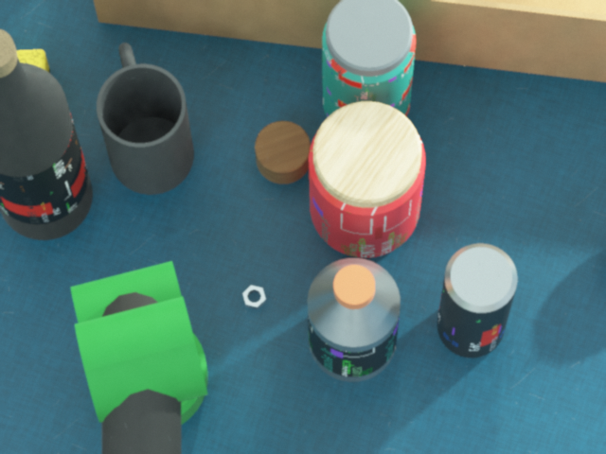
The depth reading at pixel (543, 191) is 1.81 metres.
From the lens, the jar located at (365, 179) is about 1.67 metres away.
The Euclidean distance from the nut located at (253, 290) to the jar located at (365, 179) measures 0.16 metres.
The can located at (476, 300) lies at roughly 1.64 metres from the camera.
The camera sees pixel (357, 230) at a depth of 1.72 metres.
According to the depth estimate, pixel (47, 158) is 1.64 metres from the camera.
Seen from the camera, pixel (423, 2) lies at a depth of 1.74 metres.
